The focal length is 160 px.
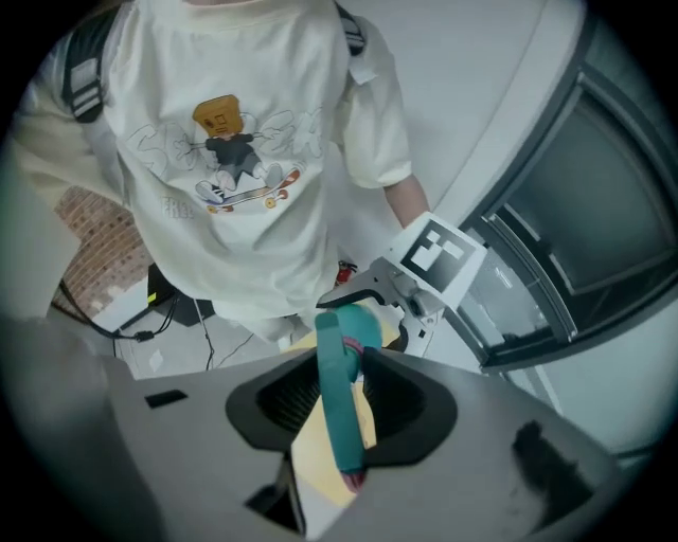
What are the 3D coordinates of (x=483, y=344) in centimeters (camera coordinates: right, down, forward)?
(112.4, 58.6, 96.6)

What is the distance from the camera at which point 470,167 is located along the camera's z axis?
39.0cm

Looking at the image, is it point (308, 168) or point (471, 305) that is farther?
point (471, 305)

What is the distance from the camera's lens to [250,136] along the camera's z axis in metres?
0.125

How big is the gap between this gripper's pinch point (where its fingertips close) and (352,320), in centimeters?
8.4

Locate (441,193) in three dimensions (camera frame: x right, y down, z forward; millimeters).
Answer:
(377, -300, 521)

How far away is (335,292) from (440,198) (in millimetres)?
595

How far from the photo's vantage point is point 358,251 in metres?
1.047

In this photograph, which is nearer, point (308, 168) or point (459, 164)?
point (308, 168)

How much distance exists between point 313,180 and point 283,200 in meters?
0.057

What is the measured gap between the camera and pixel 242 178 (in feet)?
0.517

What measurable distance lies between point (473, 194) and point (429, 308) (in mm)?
551

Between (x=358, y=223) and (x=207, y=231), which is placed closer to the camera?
(x=207, y=231)

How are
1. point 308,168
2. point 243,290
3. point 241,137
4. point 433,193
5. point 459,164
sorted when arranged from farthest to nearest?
1. point 433,193
2. point 459,164
3. point 243,290
4. point 308,168
5. point 241,137

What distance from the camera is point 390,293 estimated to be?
0.179 meters

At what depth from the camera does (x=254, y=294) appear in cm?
26.9

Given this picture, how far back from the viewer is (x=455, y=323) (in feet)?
3.492

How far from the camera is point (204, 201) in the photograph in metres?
0.145

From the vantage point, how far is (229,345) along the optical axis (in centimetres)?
117.0

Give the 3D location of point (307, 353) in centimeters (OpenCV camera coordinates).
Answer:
(-2.2, 5.2, 9.4)

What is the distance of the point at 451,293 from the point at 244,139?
259mm

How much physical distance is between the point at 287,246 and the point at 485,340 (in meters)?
1.570

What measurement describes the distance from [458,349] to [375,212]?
1160 millimetres

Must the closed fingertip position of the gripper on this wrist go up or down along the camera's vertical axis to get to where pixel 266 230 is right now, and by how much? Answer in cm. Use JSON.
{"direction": "up", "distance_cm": 11.0}

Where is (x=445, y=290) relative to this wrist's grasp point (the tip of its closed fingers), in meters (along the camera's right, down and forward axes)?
(0.101, -0.035, 0.025)

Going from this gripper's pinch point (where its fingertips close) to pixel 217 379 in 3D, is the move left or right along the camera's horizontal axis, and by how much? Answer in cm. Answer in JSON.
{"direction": "left", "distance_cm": 5.1}

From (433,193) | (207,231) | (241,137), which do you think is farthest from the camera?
(433,193)
